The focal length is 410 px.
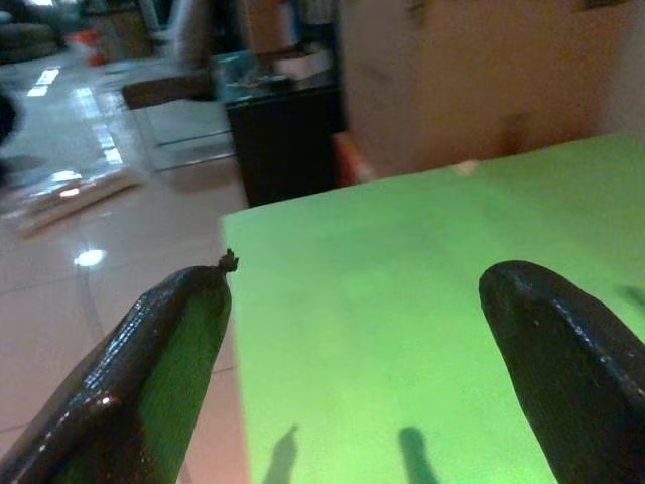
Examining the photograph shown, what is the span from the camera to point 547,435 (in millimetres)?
75

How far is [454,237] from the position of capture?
0.465m

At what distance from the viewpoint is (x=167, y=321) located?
0.073m

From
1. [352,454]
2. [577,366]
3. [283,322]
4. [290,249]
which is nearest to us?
[577,366]

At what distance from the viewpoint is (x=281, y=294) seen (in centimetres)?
41.9

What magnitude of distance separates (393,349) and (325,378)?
63 millimetres

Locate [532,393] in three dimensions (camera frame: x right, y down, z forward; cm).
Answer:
(3.9, 2.9, 7.8)

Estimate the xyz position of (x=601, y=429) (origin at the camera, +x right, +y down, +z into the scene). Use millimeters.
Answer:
(43, 29, 64)

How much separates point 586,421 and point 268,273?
395 millimetres

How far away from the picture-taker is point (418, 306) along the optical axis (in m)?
0.387

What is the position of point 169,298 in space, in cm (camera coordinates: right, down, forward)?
(-3.0, 1.1, 7.8)

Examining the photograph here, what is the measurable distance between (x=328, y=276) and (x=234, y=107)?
551mm

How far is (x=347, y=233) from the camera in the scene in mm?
491

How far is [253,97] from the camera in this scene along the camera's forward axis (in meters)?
0.864

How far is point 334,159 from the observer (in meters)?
0.967

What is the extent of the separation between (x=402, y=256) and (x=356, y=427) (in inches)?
7.87

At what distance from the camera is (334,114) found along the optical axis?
906 millimetres

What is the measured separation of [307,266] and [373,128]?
412mm

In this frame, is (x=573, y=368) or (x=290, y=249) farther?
(x=290, y=249)

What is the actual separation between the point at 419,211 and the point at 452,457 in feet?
0.995

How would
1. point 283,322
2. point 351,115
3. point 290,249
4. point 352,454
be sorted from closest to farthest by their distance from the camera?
point 352,454 → point 283,322 → point 290,249 → point 351,115

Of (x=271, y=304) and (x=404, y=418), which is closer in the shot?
(x=404, y=418)

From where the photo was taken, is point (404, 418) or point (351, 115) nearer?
point (404, 418)
